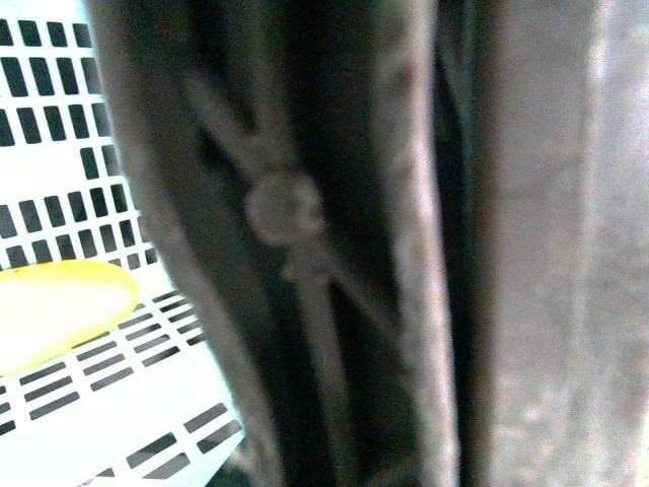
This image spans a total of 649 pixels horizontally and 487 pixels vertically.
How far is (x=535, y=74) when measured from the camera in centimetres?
6.5
